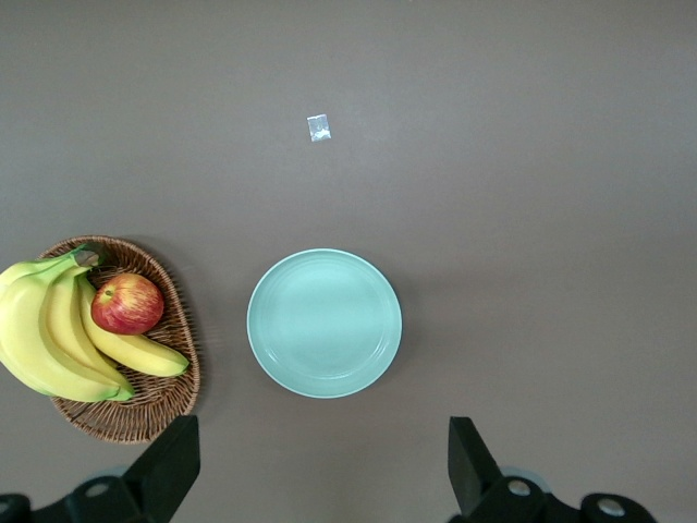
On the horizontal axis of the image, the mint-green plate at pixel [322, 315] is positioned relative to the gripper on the left.
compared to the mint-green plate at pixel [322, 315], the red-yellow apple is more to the left in this shot.
